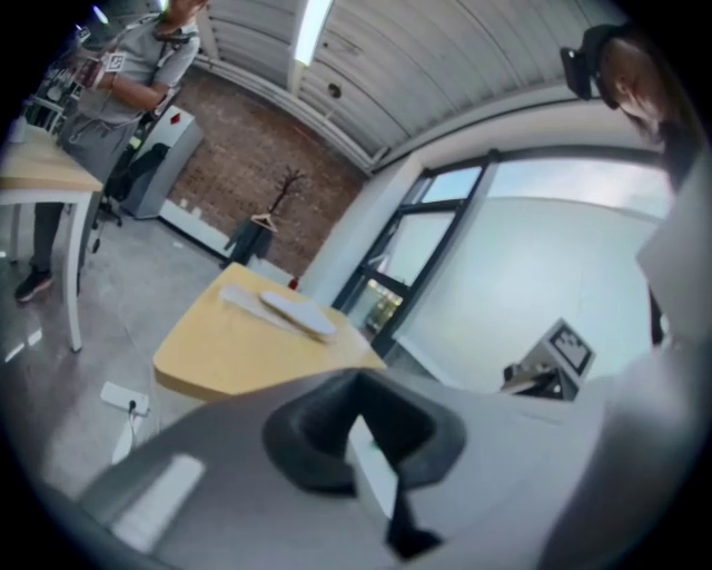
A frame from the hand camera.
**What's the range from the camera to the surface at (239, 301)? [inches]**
15.4in

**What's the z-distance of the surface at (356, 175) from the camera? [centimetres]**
265.1cm

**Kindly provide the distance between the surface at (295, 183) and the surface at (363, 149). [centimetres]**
135.1cm

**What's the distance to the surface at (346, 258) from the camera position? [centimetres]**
182.2cm

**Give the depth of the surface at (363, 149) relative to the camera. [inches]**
97.7in

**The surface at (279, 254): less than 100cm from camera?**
no

